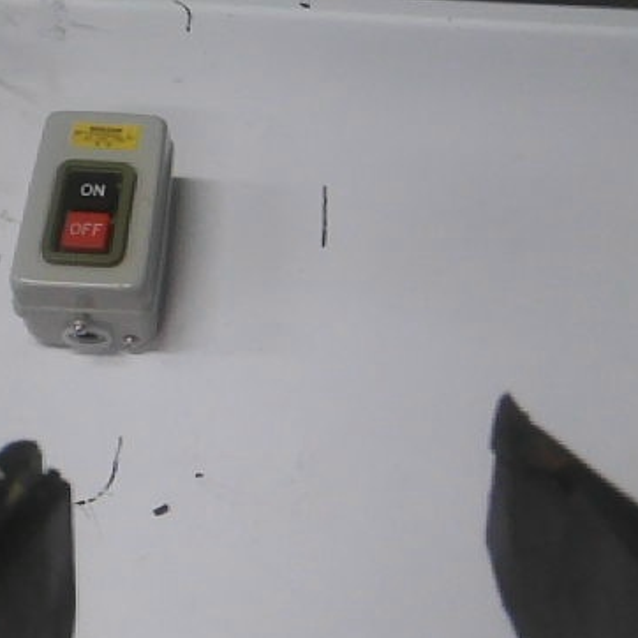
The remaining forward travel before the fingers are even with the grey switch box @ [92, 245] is 22.9 cm.
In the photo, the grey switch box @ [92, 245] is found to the left of the gripper.
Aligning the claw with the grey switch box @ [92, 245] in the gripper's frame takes 7.1 cm to the left and 4.6 cm down.
